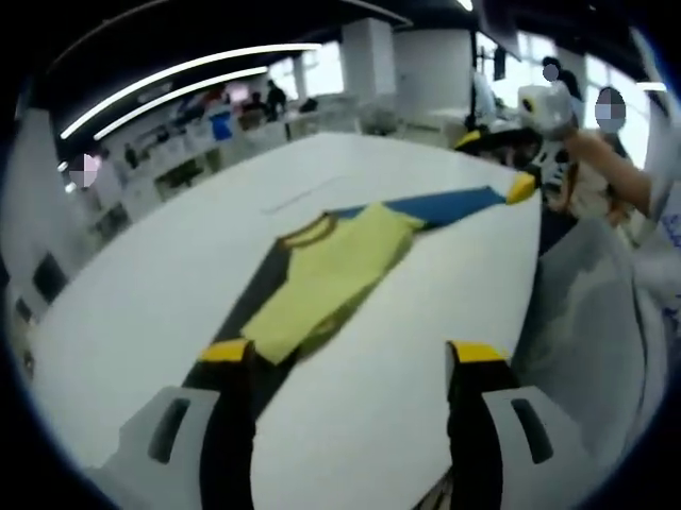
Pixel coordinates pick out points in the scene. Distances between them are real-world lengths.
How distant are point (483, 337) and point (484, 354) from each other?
0.657 feet

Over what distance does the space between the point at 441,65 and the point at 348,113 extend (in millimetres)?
2571

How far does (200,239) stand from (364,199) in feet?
1.387

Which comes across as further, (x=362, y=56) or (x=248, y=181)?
(x=362, y=56)

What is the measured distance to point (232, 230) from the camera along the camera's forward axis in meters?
0.492

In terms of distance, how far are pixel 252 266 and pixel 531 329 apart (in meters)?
0.472

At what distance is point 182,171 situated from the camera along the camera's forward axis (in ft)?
7.687

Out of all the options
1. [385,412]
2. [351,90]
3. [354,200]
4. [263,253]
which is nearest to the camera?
[385,412]

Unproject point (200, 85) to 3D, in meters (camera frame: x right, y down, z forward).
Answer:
(-3.594, -3.984, 3.490)

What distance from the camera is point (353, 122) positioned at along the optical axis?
7.728 ft

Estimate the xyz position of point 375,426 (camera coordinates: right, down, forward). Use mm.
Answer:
(27, 183, 180)

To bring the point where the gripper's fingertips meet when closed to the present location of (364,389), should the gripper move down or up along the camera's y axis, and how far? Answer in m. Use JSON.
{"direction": "down", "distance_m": 0.104}

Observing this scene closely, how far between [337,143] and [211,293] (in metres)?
0.879

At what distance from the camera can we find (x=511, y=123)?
0.240m

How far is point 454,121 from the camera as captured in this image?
1.867 metres

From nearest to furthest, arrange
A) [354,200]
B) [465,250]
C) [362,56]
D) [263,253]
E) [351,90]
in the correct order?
1. [465,250]
2. [263,253]
3. [354,200]
4. [362,56]
5. [351,90]

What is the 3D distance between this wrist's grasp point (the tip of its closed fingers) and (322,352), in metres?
0.155

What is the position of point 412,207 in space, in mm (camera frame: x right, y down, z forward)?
(142, -93, 487)

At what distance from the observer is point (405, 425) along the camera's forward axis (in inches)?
6.95

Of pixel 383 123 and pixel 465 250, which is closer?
pixel 465 250

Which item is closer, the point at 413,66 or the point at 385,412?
the point at 385,412

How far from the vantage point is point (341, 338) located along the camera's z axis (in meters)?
0.270

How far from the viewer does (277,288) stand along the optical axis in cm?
33.8

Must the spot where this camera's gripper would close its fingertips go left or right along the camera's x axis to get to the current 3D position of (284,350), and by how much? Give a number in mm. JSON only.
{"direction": "left", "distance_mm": 72}

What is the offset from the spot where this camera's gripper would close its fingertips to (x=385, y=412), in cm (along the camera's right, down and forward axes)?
(4.2, 12.2, 6.7)

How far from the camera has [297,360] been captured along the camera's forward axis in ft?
0.816

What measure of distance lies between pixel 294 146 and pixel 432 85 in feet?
13.060
